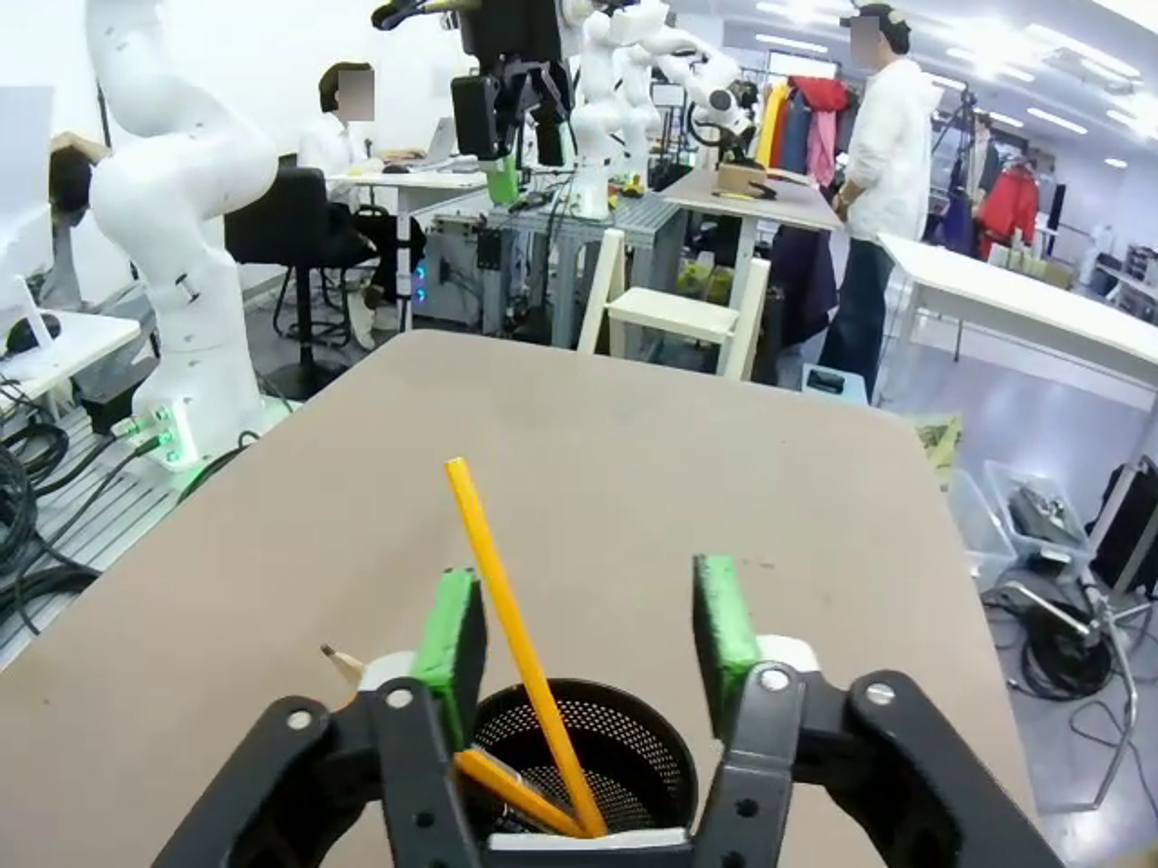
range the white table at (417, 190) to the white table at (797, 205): 135 centimetres
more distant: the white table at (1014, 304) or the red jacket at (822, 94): the red jacket
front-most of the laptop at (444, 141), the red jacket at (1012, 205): the laptop
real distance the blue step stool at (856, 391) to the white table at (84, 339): 186 centimetres
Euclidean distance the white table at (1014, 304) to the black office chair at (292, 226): 222 centimetres
